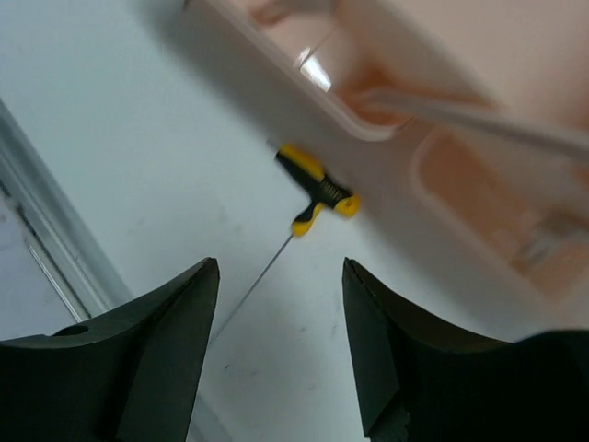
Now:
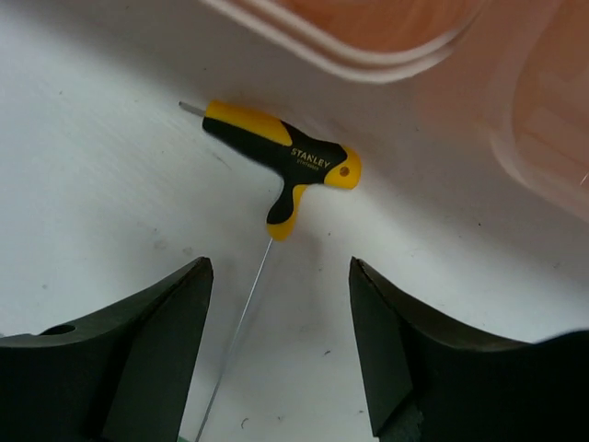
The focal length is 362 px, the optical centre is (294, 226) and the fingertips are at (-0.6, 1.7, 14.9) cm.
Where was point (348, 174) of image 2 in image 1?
[350, 206]
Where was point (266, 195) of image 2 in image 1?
[298, 206]
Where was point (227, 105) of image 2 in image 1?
[294, 148]
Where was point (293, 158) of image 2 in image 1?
[321, 187]
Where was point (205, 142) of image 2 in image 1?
[273, 166]
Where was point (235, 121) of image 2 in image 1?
[295, 158]
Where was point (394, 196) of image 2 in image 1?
[375, 231]
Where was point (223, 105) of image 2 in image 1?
[291, 148]
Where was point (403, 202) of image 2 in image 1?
[380, 236]
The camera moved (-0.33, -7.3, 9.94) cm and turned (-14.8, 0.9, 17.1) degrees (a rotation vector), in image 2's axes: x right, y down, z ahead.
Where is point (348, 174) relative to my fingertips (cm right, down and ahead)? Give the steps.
Match in image 1: (350, 206)
Lens distortion: small
Without the rotation = (350, 206) rotated by (14.8, -0.9, -17.1) degrees = (324, 94)
Disparity in y = 94 - 174 = -80 px
Pixels from centre = 94 - 226 = -132 px
Depth = (focal length × move down - pixels from centre × move ahead) / disparity = (362 × (-7.3) - (-132) × 9.94) / (-80) = (-2642.6 - (-1312.08)) / (-80) = -1330.52 / (-80) = 16.6 cm
Right of the camera = (x - centre x) × depth / focal length = (348 - 294) × 16.6 / 362 = 2.5 cm
Down from the camera = (y - centre y) × depth / focal length = (174 - 226) × 16.6 / 362 = -2.4 cm
From the fingertips = (right, down, depth) - fingertips = (2.5, -2.4, 16.6) - (-0.6, 1.7, 14.9) = (3.1, -4.1, 1.7) cm
Is that point where the fingertips would close? no
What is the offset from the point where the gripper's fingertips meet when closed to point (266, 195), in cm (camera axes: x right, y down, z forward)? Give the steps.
Match in image 1: (298, 206)
Lens distortion: small
Without the rotation = (298, 206) rotated by (14.8, -0.9, -17.1) degrees = (272, 111)
Disparity in y = 111 - 195 = -84 px
Pixels from centre = 111 - 226 = -115 px
Depth = (focal length × move down - pixels from centre × move ahead) / disparity = (362 × (-7.3) - (-115) × 9.94) / (-84) = (-2642.6 - (-1143.1)) / (-84) = -1499.5 / (-84) = 17.9 cm
Right of the camera = (x - centre x) × depth / focal length = (266 - 294) × 17.9 / 362 = -1.4 cm
Down from the camera = (y - centre y) × depth / focal length = (195 - 226) × 17.9 / 362 = -1.5 cm
From the fingertips = (right, down, depth) - fingertips = (-1.4, -1.5, 17.9) - (-0.6, 1.7, 14.9) = (-0.8, -3.2, 3.0) cm
Is that point where the fingertips would close? no
